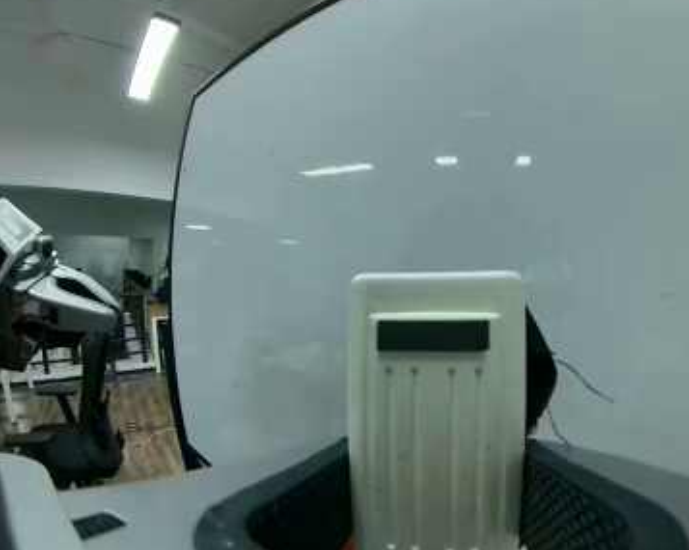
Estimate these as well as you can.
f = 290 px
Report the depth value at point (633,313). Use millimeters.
150 millimeters
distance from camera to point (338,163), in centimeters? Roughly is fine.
36 centimeters
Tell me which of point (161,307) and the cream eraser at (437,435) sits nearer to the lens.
the cream eraser at (437,435)
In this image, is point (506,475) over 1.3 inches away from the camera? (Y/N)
Y
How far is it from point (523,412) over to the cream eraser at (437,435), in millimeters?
26 millimeters
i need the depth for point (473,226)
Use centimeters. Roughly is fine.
24 centimeters
